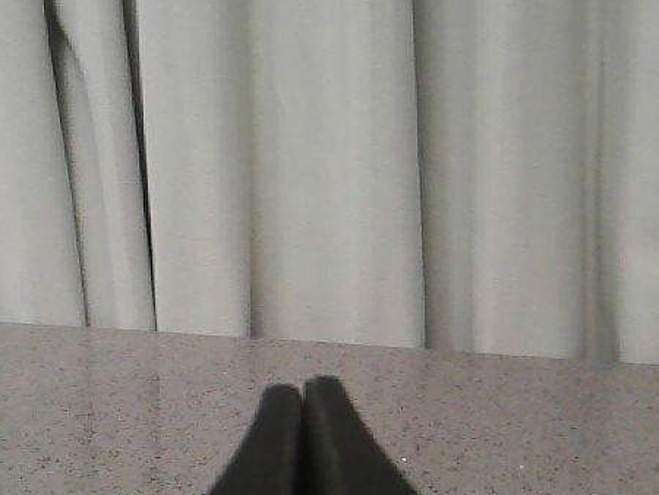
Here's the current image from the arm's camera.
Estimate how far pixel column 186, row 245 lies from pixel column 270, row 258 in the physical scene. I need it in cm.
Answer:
8.4 cm
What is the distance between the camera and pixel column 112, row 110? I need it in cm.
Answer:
68.8 cm
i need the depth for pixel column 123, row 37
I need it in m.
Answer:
0.684 m
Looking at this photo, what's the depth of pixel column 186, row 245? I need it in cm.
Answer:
70.3 cm
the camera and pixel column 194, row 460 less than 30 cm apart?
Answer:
no
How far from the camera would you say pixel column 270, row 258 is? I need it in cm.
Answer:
71.8 cm
